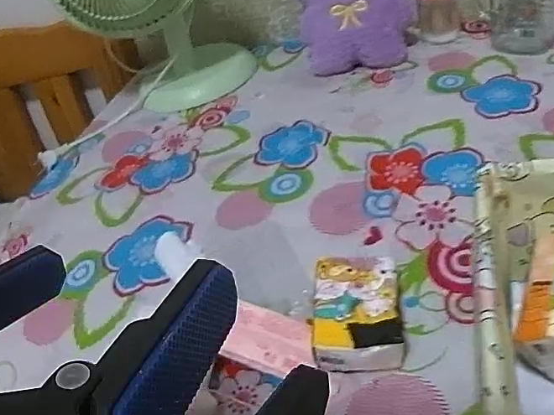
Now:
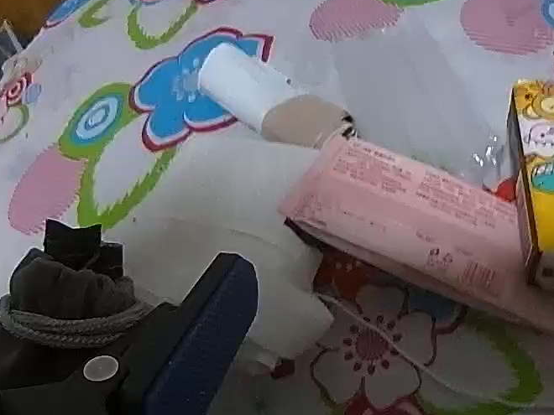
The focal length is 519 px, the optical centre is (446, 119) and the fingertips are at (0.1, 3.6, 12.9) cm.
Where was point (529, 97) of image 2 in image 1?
[323, 267]
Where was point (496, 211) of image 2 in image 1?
[303, 331]
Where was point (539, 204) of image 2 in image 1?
[316, 325]
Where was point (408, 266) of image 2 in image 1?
[254, 360]
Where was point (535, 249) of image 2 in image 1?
[313, 348]
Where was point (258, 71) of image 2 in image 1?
[184, 248]
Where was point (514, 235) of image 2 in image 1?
[312, 343]
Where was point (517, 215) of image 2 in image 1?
[311, 332]
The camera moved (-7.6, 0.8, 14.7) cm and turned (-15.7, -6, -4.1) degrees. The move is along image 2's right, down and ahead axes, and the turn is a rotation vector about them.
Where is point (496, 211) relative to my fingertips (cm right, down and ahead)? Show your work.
Match in image 1: (303, 331)
Lens distortion: too large to triangulate
Depth by eye ≈ 16.9 cm
Right of the camera = (x - centre x) × depth / focal length = (496 - 446) × 16.9 / 519 = 1.6 cm
Down from the camera = (y - centre y) × depth / focal length = (211 - 119) × 16.9 / 519 = 3.0 cm
From the fingertips = (right, down, depth) - fingertips = (1.6, 3.0, 16.9) - (0.1, 3.6, 12.9) = (1.5, -0.6, 4.0) cm
Would the fingertips close on that exact spot? no
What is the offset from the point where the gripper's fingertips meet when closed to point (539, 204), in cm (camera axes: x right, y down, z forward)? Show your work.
Match in image 1: (316, 325)
Lens distortion: too large to triangulate
Depth by eye ≈ 14.9 cm
Right of the camera = (x - centre x) × depth / focal length = (539 - 446) × 14.9 / 519 = 2.7 cm
Down from the camera = (y - centre y) × depth / focal length = (204 - 119) × 14.9 / 519 = 2.4 cm
From the fingertips = (right, down, depth) - fingertips = (2.7, 2.4, 14.9) - (0.1, 3.6, 12.9) = (2.6, -1.2, 2.0) cm
Would the fingertips close on that exact spot? no
